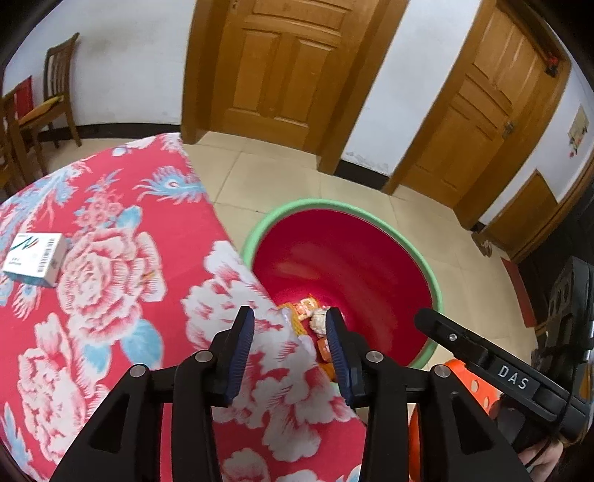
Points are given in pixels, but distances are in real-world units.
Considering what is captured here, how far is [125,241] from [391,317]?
1.188 ft

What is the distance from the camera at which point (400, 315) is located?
303 mm

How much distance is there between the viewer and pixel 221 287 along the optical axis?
17.3cm

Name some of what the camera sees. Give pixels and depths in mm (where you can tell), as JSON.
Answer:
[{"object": "red flowered tablecloth", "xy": [111, 296], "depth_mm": 139}, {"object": "small white box", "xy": [35, 259]}]

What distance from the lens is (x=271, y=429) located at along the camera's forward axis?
4.72 inches

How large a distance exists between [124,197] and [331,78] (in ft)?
4.38

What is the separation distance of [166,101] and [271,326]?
1.45 meters

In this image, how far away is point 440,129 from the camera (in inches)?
44.35

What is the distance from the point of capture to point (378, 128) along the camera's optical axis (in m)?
1.07

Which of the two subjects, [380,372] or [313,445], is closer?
[380,372]

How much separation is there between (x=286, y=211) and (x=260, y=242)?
5.5 centimetres

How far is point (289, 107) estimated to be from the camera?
3.972 feet

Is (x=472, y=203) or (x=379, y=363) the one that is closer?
(x=379, y=363)

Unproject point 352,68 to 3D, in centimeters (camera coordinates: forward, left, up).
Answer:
(94.4, -34.3, 104.8)

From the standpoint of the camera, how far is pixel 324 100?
1.15m

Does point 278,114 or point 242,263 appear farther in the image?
point 278,114

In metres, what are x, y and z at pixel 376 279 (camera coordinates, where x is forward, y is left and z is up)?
(0.358, -0.139, -0.042)

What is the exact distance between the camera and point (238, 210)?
0.99 m
